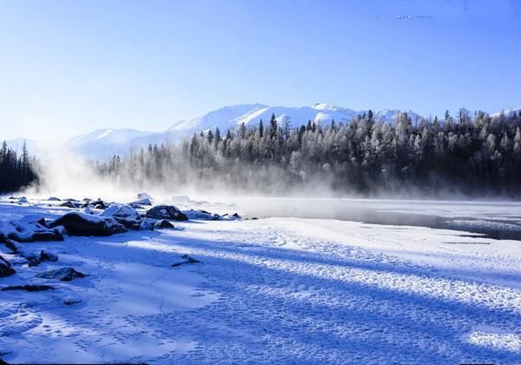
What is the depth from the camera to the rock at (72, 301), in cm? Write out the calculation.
Opposite edges: (62, 302), (81, 300)
Real size across the line of sight: about 40.4 cm
Size in pixels = sqrt((81 - 62)^2 + (302 - 300)^2) = 19 px
Focal length: about 400 px
Depth = focal length * real size / size in pixels = 400 * 40.4 / 19 = 850.5 cm
